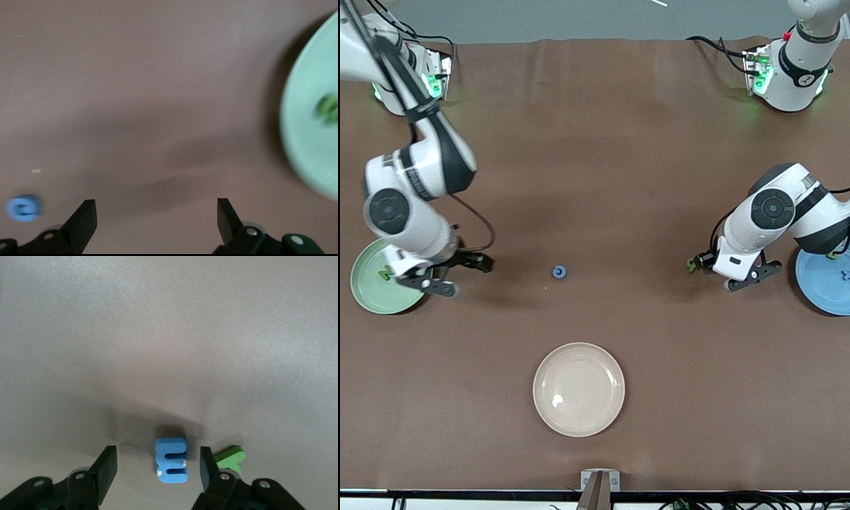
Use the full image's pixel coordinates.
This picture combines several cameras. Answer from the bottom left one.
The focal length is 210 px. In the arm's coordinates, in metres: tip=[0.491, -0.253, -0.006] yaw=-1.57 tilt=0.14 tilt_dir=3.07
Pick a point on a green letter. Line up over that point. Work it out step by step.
Green letter: pixel (231, 459)
Going straight down, the gripper lands at: (157, 462)
Offset right in the picture ≈ 0.057 m
Offset up in the picture ≈ 0.006 m
Picture right, in the arm's axes = (cos(yaw), sin(yaw)) = (cos(-1.57), sin(-1.57)) = (0.001, -1.000)
Picture up, in the arm's axes = (-sin(yaw), cos(yaw)) = (1.000, 0.001)
Move = offset right · picture right + offset up · picture up = 0.057 · (0.001, -1.000) + 0.006 · (1.000, 0.001) = (0.006, -0.057) m
New position = tip + move = (0.491, -0.253) + (0.006, -0.057) = (0.497, -0.310) m
Length of the move = √(0.006² + (-0.057)²) = 0.057 m
Lined up before the move (within 0.02 m)? 0.057 ≥ 0.02, so no
